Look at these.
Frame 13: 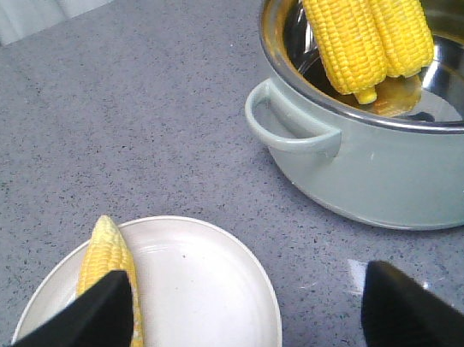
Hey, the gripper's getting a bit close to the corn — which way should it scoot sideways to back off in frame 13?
left
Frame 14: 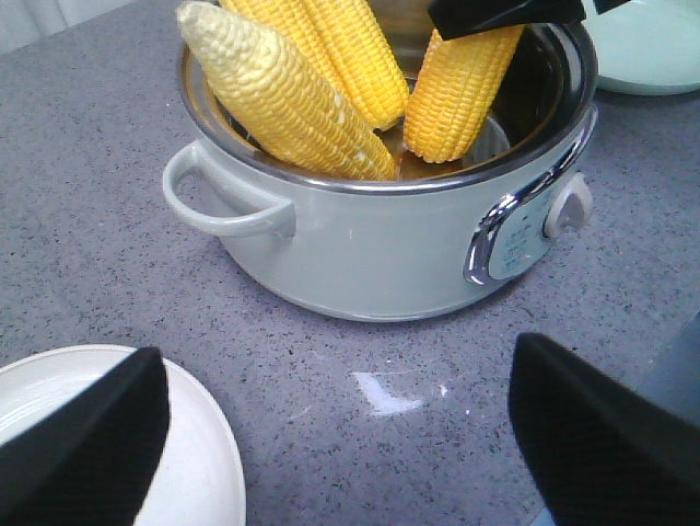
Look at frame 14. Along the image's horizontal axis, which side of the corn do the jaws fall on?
left
